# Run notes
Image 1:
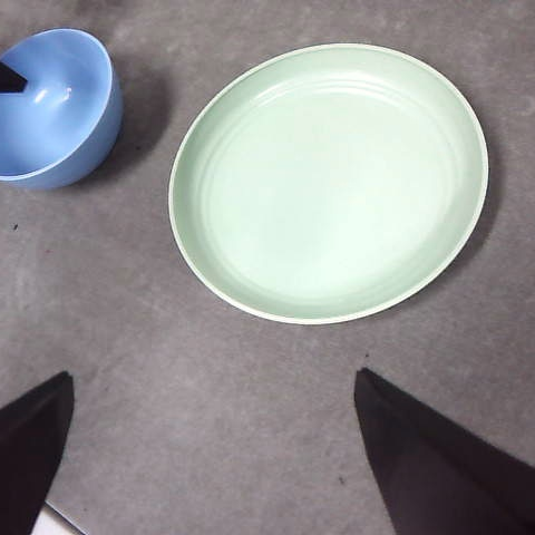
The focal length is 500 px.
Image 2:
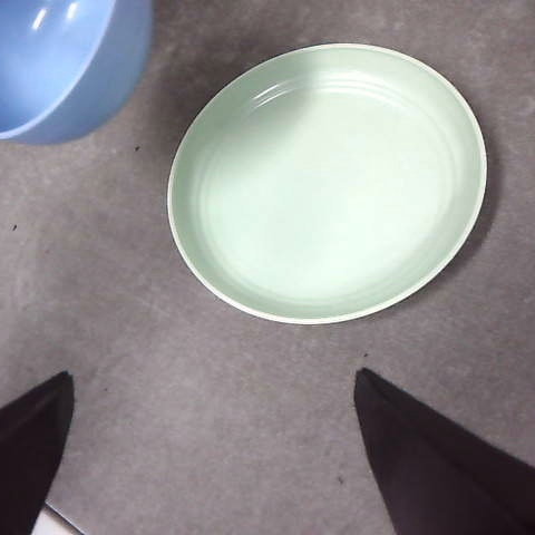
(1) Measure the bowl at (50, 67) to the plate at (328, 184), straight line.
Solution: 20.0 cm.
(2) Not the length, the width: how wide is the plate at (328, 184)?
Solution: 19.8 cm.
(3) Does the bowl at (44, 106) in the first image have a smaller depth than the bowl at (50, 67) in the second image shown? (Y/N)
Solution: N.
